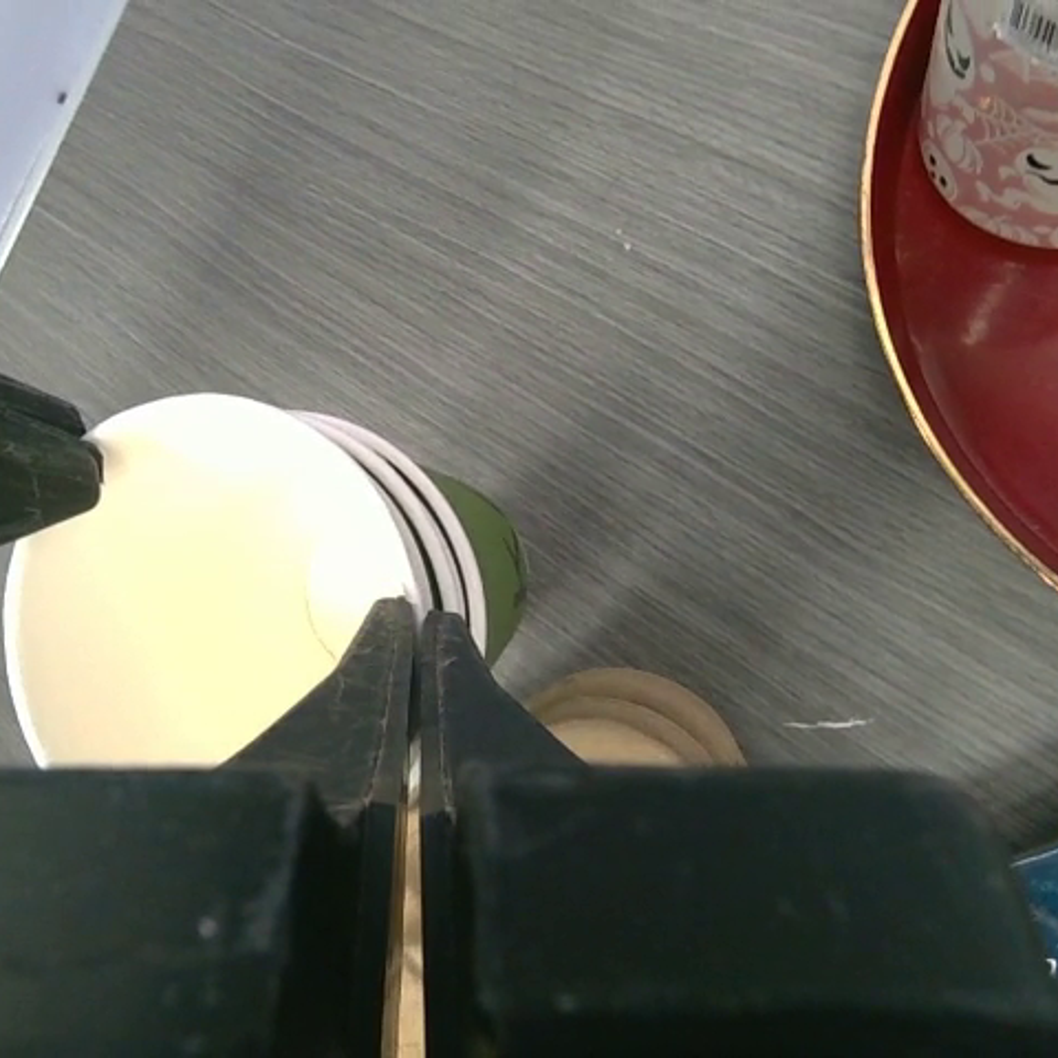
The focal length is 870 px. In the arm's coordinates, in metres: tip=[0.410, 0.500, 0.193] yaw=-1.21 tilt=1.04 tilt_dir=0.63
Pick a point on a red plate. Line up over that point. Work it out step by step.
Red plate: pixel (1010, 340)
Spot straight below the gripper: (620, 626)
Error right in the image ≈ 0.120 m
Error up in the image ≈ 0.085 m
Image right, in the arm's axes = (cos(yaw), sin(yaw)) = (cos(-1.21), sin(-1.21)) = (0.353, -0.936)
Image up, in the arm's axes = (-sin(yaw), cos(yaw)) = (0.936, 0.353)
Move = error right · image right + error up · image up = 0.120 · (0.353, -0.936) + 0.085 · (0.936, 0.353) = (0.122, -0.082) m
New position = tip + move = (0.410, 0.500) + (0.122, -0.082) = (0.532, 0.418) m
Length of the move = √(0.122² + (-0.082)²) = 0.147 m
Lined up before the move (within 0.02 m)? 0.147 ≥ 0.02, so no
